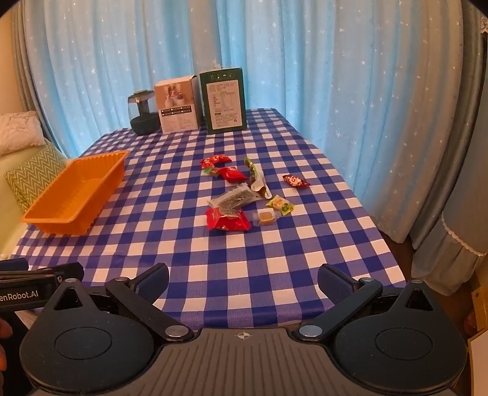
**Question:** Tell me how far into the scene the green box near (222,87) sits, measured from the camera. I need it in inches. Answer in JSON.
**Answer:** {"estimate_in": 23.4}

**Question:** Ignore everything else; how wide is the red candy near (224,219)? I need it in inches. Answer in JSON.
**Answer:** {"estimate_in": 1.3}

**Question:** depth from camera for the red candy near (224,219)
I need it in inches. Answer in JSON.
**Answer:** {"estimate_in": 13.6}

**Question:** How long is the red candy near (224,219), measured along its longest visible side? I need it in inches. Answer in JSON.
**Answer:** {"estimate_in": 2.5}

**Question:** Please compute the straight-line distance between the orange plastic tray near (68,206) and the green box near (222,87). I need it in inches. Answer in JSON.
**Answer:** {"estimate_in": 21.3}

